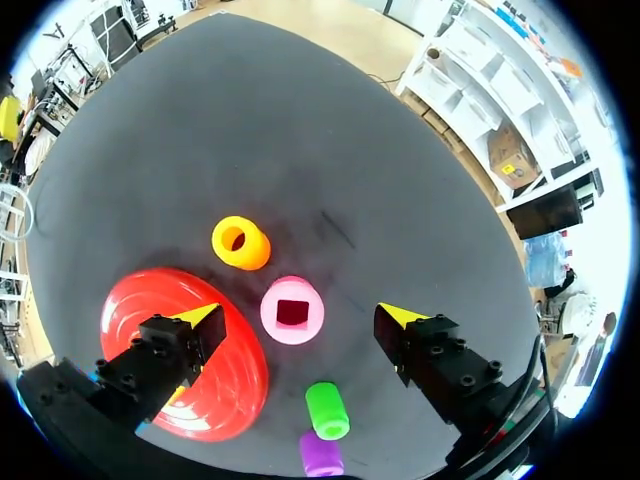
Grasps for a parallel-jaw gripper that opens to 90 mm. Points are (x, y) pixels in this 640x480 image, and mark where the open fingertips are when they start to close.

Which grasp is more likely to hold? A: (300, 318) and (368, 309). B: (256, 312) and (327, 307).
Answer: B

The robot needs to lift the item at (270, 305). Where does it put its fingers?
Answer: [[249, 303], [333, 303]]

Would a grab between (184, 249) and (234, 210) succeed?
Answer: No

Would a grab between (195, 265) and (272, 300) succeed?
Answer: No

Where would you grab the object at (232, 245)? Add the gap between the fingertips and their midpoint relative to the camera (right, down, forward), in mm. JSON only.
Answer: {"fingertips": [[230, 279], [264, 216]], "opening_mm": 49, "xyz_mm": [-41, 10, 140]}

